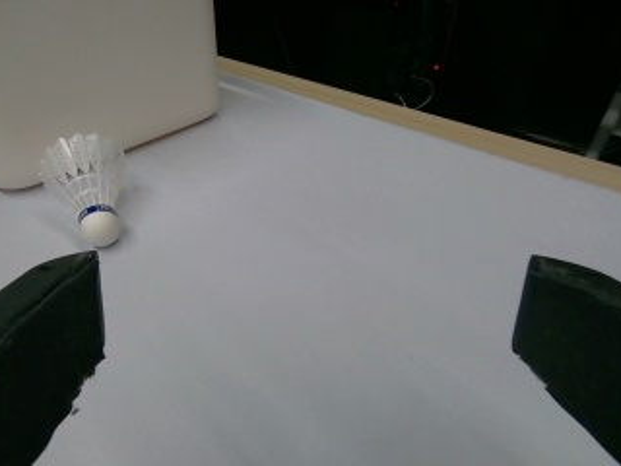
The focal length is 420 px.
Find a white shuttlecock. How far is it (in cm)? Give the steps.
Location: (82, 164)
Edge pixels: (48, 187), (118, 191)
Span in the image = √((118 - 48)² + (191 - 187)²) = 70 px
Actual span ≈ 5.2 cm
Distance from the camera = focal length · actual span / span in the image = 420 · 5.2 / 70 = 31.2 cm
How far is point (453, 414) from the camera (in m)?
0.192
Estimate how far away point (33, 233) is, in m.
0.316
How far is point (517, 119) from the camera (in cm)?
132.2
